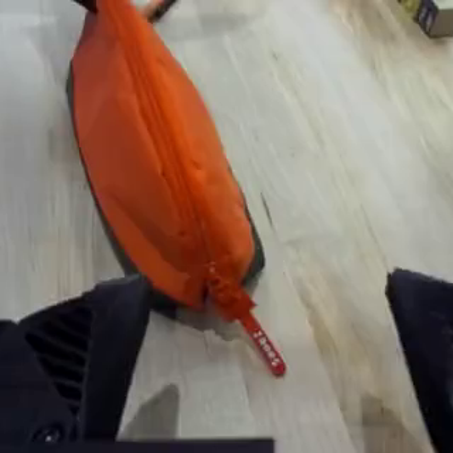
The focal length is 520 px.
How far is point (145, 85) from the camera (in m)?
0.270
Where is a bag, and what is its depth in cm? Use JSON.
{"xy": [155, 156], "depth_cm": 25.1}
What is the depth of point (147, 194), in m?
0.255
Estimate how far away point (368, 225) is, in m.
0.351
